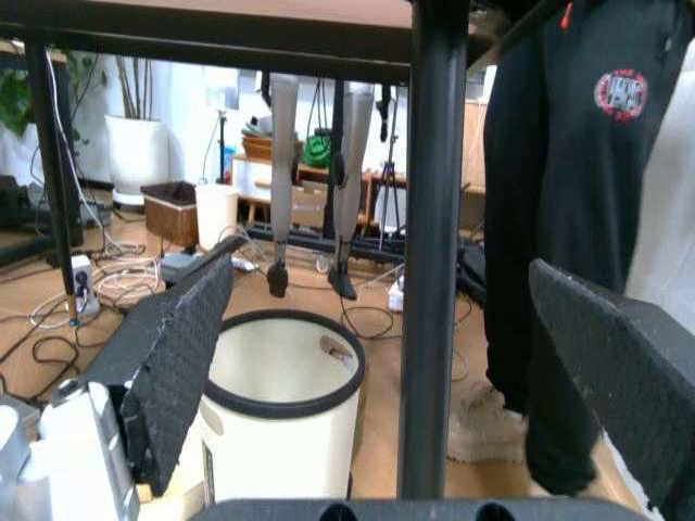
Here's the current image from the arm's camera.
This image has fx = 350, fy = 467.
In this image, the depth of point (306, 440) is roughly 0.39 m.
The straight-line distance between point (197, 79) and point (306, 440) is 2.77 m.
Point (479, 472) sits 0.92 m from the camera.
